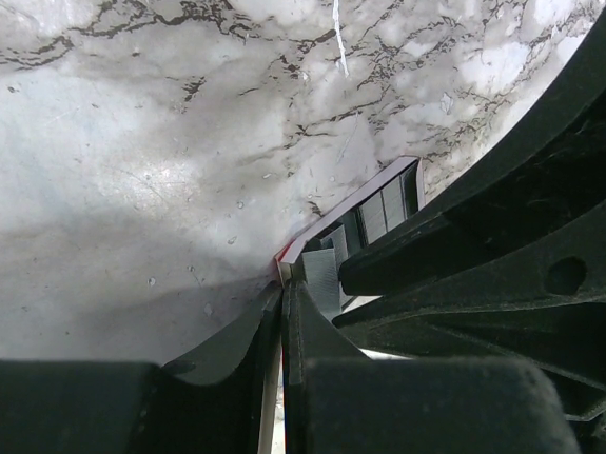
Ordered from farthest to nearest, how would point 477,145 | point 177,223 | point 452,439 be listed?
1. point 477,145
2. point 177,223
3. point 452,439

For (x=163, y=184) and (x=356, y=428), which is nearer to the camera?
(x=356, y=428)

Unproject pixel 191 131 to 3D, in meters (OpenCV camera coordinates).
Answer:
(-0.030, -0.025, 0.111)

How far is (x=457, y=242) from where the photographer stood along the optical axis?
0.130m

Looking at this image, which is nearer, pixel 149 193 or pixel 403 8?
pixel 149 193

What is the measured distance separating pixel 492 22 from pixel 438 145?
65 mm

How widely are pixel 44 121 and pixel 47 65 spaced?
0.037 feet

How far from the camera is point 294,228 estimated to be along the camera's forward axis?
5.85 inches

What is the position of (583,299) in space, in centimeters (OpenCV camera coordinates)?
(5.7, 1.5, 8.3)

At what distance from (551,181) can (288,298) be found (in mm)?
80

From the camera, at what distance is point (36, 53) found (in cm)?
8.3

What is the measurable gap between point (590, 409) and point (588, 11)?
11.20 inches

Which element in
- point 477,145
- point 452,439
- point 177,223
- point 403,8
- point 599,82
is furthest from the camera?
point 477,145

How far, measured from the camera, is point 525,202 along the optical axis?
115mm

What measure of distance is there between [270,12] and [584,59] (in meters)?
0.081

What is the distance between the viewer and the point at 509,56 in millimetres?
223

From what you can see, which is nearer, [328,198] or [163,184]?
[163,184]

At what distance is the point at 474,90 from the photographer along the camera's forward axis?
208mm

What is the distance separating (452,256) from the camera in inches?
5.29

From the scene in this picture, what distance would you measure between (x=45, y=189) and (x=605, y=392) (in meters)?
0.149

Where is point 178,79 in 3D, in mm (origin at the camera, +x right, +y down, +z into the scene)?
(-31, -37, 104)

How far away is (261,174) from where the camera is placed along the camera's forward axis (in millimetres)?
131

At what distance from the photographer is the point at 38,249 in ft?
0.306
